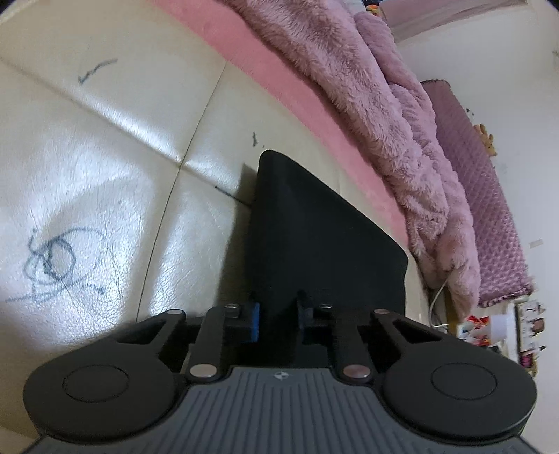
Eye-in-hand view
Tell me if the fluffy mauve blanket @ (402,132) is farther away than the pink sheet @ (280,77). Yep.
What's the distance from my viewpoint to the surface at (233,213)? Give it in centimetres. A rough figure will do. 18 cm.
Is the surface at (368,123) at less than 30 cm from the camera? Nope.
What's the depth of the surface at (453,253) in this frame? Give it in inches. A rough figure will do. 21 in.
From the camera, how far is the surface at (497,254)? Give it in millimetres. 1048 mm.
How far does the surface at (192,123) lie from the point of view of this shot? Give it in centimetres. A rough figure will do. 17 cm.
